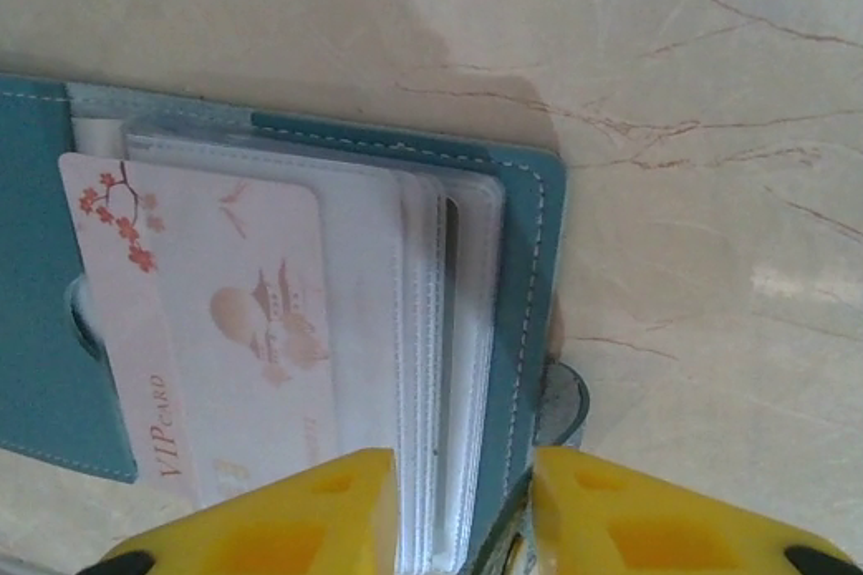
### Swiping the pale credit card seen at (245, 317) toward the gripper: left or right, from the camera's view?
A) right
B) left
A)

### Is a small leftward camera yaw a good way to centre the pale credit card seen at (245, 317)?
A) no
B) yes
B)

